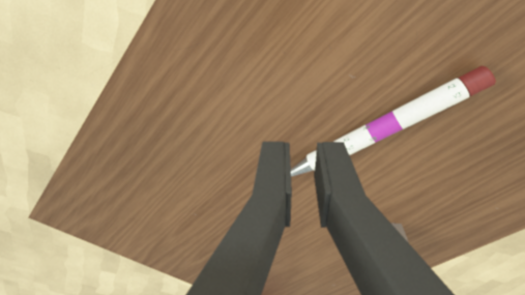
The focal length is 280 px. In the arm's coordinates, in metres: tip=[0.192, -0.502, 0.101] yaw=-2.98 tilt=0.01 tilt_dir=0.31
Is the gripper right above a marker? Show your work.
Marker: at (410, 114)
Where the gripper would land: (296, 82)
Offset right in the image ~ 0.071 m
Offset up in the image ~ -0.015 m
Image right, in the arm's axes = (cos(yaw), sin(yaw)) = (cos(-2.98), sin(-2.98)) = (-0.987, -0.161)
Image up, in the arm's axes = (-sin(yaw), cos(yaw)) = (0.161, -0.987)
Move = offset right * image right + offset up * image up = 0.071 * (-0.987, -0.161) + (-0.015) * (0.161, -0.987) = (-0.072, 0.003) m
Goal = tip + move = (0.192, -0.502) + (-0.072, 0.003) = (0.120, -0.499) m
Distance to move = sqrt((-0.072)**2 + 0.003**2) = 0.072 m
Lined up (within 0.02 m)? 0.072 >= 0.02, so no
